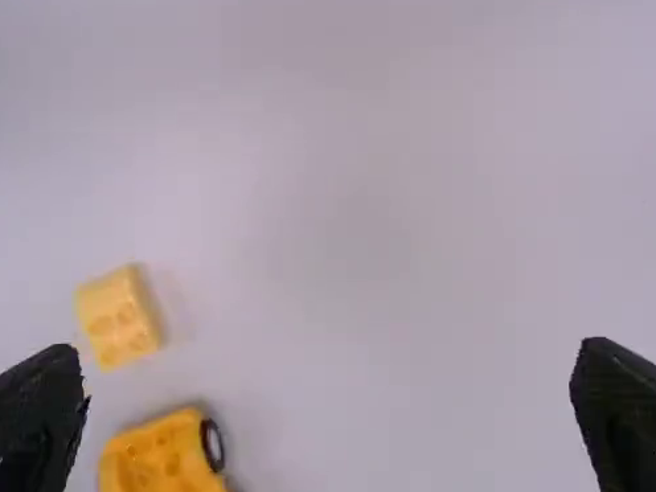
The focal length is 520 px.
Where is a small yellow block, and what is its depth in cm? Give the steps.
Pixel: (118, 320)
Endpoints: (103, 278), (133, 359)
Size in pixels = sqrt((133 - 103)**2 + (359 - 278)**2) = 86 px
Physical size ~ 4.5 cm
Distance from the camera = focal length * physical size / size in pixels = 520 * 4.5 / 86 = 27.2 cm
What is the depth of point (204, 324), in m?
0.288
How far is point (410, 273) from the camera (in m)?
0.295
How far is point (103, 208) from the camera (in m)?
0.287
